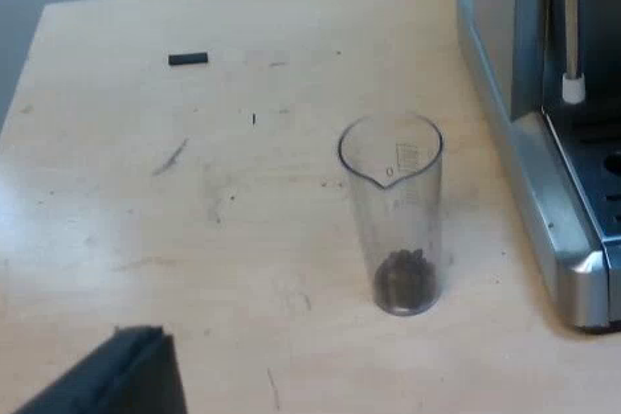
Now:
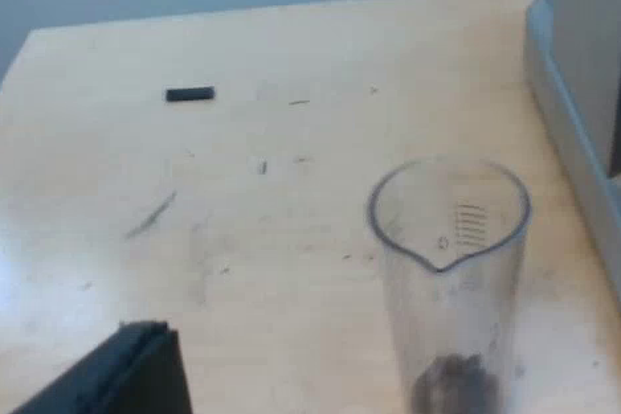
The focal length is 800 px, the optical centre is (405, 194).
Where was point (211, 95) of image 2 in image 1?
[206, 59]
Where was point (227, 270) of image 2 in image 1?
[233, 198]
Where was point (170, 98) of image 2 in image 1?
[172, 62]
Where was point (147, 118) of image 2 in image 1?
[155, 80]
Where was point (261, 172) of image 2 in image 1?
[252, 122]
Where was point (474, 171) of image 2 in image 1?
[410, 122]
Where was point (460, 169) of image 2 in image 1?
[400, 121]
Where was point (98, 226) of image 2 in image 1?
[129, 168]
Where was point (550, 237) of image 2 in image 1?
[474, 165]
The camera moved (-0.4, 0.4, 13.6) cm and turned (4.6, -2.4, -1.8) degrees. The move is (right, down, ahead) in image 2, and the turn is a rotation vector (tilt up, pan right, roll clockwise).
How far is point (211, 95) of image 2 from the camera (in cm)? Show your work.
Match in image 1: (206, 59)
Lens distortion: small
Without the rotation = (206, 59) rotated by (-4.6, 2.4, 1.8) degrees = (246, 120)
Disparity in x = 246 − 211 = 35 px
Pixels from centre = 246 − 405 = -159 px
Depth = (focal length × move right − pixels from centre × move ahead) / disparity = (800 × (-0.4) − (-159) × 13.6) / 35 = (-320 − (-2162.4)) / 35 = 1842.4 / 35 = 52.6 cm
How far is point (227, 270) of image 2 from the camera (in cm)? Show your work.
Match in image 1: (233, 198)
Lens distortion: small
Without the rotation = (233, 198) rotated by (-4.6, 2.4, 1.8) degrees = (266, 257)
Disparity in x = 266 − 227 = 39 px
Pixels from centre = 266 − 405 = -139 px
Depth = (focal length × move right − pixels from centre × move ahead) / disparity = (800 × (-0.4) − (-139) × 13.6) / 39 = (-320 − (-1890.4)) / 39 = 1570.4 / 39 = 40.3 cm
